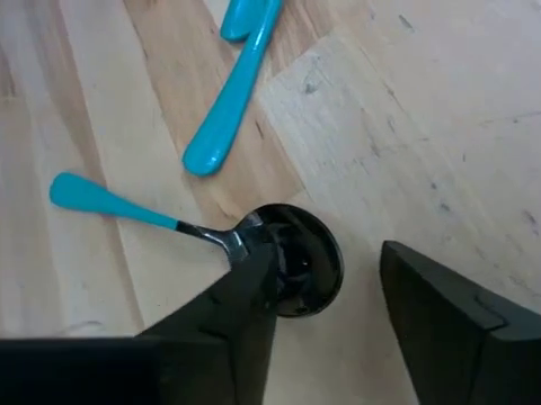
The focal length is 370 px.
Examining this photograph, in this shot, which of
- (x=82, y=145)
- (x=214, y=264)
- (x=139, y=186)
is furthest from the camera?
(x=82, y=145)

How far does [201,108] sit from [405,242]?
4.01 inches

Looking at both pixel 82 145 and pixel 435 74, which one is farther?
pixel 82 145

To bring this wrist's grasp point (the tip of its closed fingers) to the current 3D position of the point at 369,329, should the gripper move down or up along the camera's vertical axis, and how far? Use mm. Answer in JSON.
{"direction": "down", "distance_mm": 19}

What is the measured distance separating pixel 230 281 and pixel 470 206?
2.70 inches

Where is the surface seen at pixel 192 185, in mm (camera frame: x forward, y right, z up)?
(154, -32, 7)

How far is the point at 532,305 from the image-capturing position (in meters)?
0.087

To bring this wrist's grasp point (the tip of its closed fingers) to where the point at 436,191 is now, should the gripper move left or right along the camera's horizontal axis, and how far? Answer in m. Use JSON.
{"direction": "right", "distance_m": 0.029}

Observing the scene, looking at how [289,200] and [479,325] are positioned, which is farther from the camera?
[289,200]

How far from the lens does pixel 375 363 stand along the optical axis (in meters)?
0.104

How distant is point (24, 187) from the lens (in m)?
0.220

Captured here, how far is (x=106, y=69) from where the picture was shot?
203 mm

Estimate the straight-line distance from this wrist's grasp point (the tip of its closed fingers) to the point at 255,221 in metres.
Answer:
0.030

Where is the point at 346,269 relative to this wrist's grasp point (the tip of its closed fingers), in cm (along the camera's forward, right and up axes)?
(0.6, 0.4, -0.3)

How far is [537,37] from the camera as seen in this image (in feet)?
0.320

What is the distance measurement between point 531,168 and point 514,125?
13 mm

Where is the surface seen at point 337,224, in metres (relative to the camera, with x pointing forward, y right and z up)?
(0.118, 0.022, -0.007)

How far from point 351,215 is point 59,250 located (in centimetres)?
15.1

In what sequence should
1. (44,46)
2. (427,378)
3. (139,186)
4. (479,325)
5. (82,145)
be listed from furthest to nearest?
(44,46), (82,145), (139,186), (427,378), (479,325)

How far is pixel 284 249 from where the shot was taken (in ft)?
0.343

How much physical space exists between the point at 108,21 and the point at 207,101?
0.101 meters

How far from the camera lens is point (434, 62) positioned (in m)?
0.112

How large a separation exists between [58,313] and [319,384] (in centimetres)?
13.5

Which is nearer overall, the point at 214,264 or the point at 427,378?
the point at 427,378

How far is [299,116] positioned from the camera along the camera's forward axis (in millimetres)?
134

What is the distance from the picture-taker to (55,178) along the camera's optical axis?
0.202 m

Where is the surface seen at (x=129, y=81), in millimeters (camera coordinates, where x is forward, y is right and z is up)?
(191, -71, 61)
